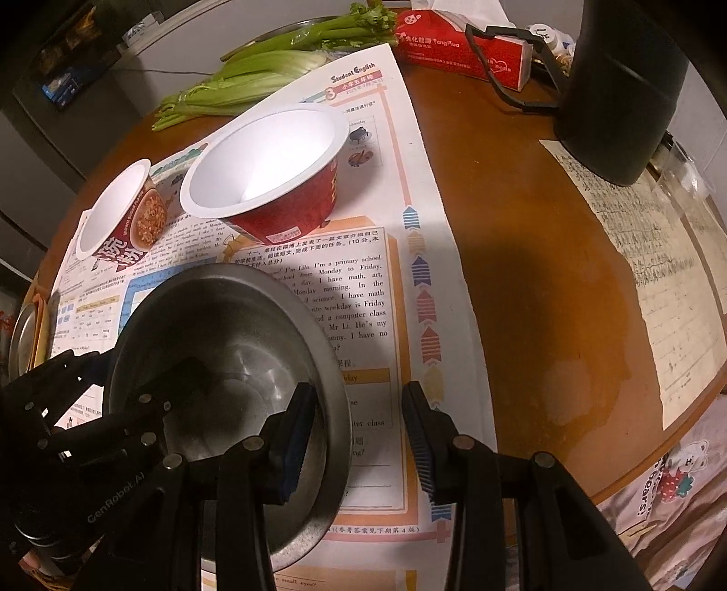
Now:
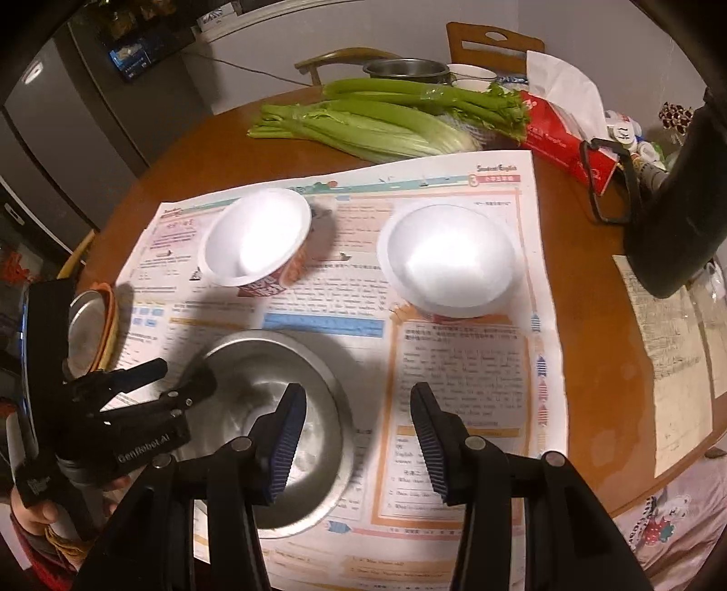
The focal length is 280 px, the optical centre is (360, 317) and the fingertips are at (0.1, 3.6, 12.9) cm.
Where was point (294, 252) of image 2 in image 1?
[129, 212]
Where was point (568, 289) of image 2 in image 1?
[472, 179]
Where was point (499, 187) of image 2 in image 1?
[359, 90]
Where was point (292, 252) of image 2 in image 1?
[125, 212]
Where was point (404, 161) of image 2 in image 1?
[263, 100]
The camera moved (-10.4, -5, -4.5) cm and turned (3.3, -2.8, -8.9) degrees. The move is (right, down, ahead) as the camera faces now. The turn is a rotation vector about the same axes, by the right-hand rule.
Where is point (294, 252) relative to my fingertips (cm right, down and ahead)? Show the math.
Match in image 1: (129, 212)
Lens distortion: too large to triangulate
Depth by eye: about 20.3 cm
Right of the camera: about -5.0 cm
Down from the camera: about -4.9 cm
Offset = (right, down, depth) - fingertips = (-5.0, -4.9, 20.3) - (0.1, 3.6, 12.9) = (-5.1, -8.5, 7.4) cm
Between the fingers? no
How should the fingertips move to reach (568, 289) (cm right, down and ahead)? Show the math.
Match in image 1: (472, 179)
Lens distortion: too large to triangulate
Depth by eye: about 21.5 cm
Right of the camera: about 20.1 cm
Down from the camera: about -2.8 cm
Offset = (right, down, depth) - fingertips = (20.1, -2.8, 21.5) - (0.1, 3.6, 12.9) = (20.0, -6.4, 8.6) cm
Between the fingers? no
